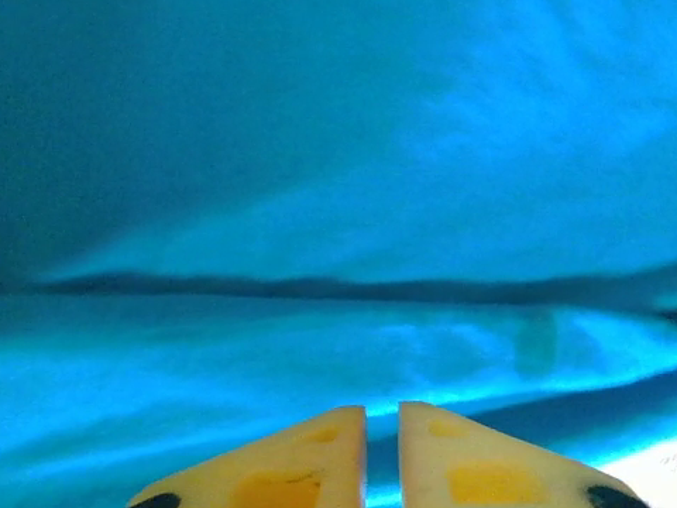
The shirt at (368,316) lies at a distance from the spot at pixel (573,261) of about 7.7 centimetres.
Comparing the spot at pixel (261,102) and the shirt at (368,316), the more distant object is the shirt at (368,316).
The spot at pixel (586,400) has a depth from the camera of 19.7 centimetres.
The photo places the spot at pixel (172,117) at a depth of 12.3 centimetres.
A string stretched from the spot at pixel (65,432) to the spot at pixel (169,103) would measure 8.1 centimetres.
